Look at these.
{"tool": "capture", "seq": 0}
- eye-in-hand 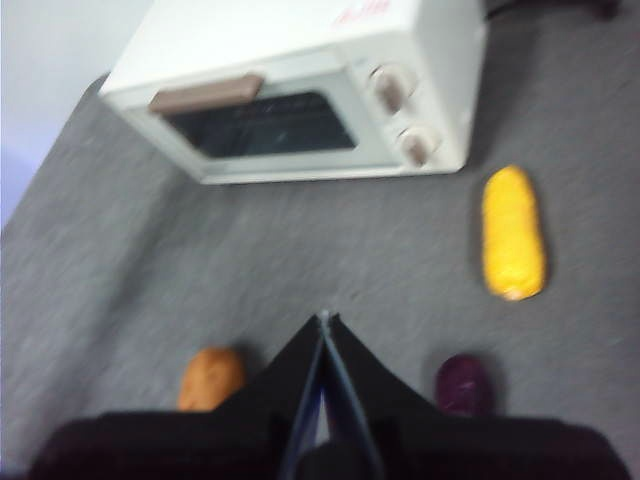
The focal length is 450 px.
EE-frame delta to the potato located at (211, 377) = 11.1 centimeters to the left / 20.9 centimeters down / 24.1 centimeters forward
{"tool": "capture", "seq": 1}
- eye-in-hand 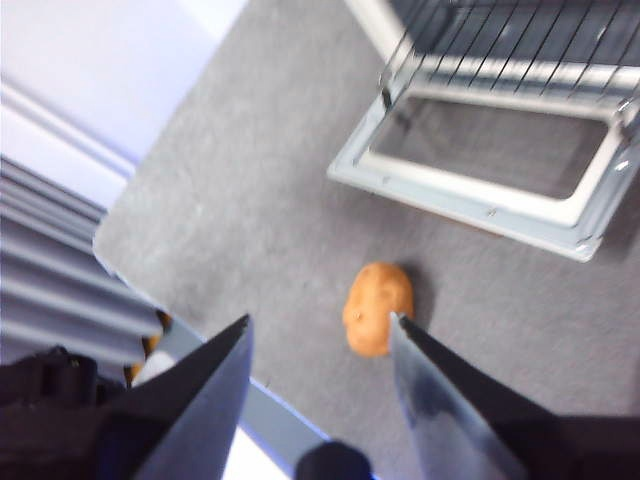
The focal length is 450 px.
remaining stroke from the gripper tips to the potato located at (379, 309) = 23.9 centimeters
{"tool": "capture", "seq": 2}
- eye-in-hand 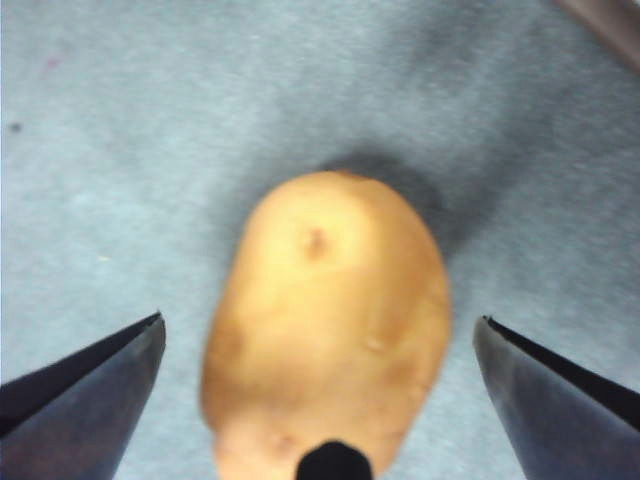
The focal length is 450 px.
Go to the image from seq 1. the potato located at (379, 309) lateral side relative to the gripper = right
